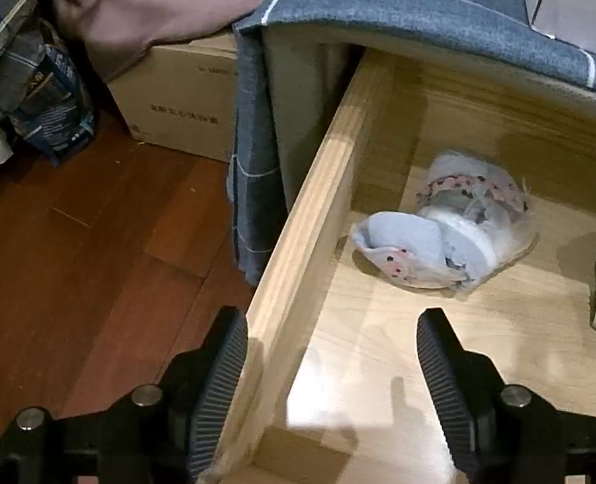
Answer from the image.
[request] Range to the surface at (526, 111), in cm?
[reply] about 26.5cm
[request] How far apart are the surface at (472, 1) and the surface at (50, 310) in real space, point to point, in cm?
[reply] about 66.9cm
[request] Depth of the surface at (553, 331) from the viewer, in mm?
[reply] about 212mm
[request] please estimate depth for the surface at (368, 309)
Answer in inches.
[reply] about 8.9in
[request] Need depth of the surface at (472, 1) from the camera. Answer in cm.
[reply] about 13.4cm
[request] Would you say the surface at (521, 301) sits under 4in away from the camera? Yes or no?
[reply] no
